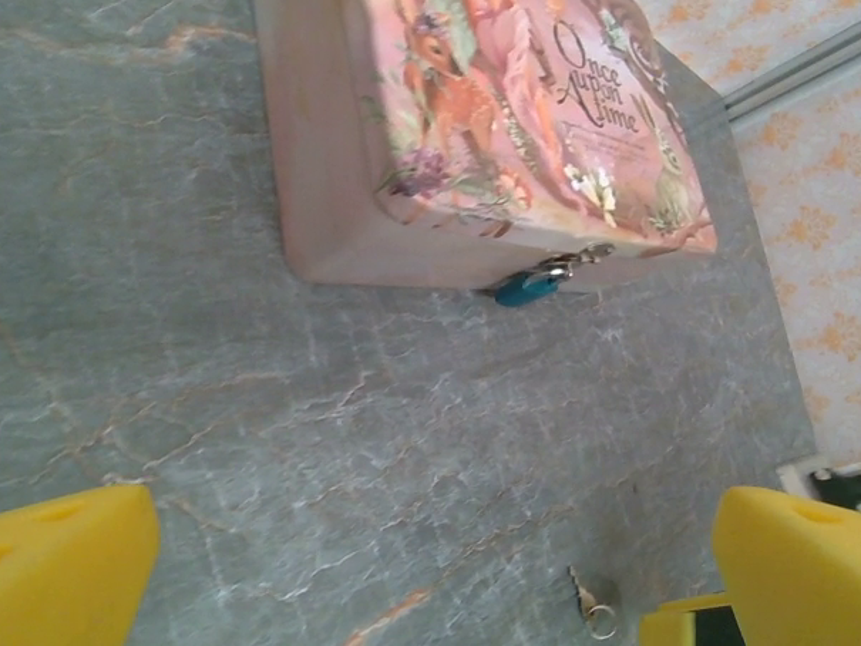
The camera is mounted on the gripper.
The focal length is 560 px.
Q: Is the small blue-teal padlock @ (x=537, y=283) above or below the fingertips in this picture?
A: Above.
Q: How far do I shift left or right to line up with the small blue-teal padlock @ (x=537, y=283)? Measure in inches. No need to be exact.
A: 2 in right.
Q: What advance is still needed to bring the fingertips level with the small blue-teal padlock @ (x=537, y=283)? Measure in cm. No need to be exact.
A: 19 cm.
